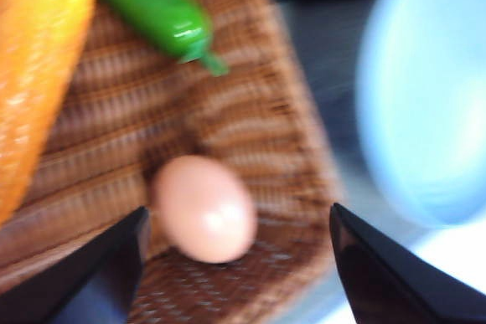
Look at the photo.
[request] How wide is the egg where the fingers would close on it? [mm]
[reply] 46 mm
